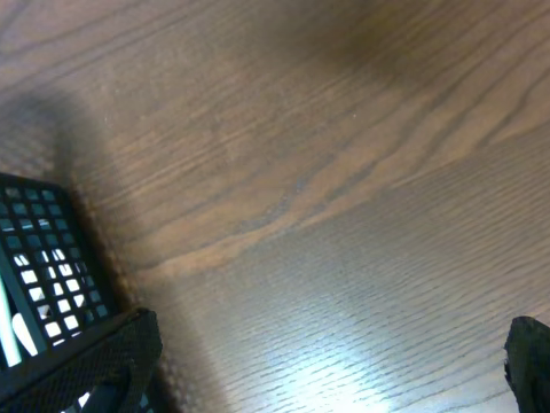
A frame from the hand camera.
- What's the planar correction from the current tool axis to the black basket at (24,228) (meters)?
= left by 0.203 / down by 0.044
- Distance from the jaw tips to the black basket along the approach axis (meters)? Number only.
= 0.141
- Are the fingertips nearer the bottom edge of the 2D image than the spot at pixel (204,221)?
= yes
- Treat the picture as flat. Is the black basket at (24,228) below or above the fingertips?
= above
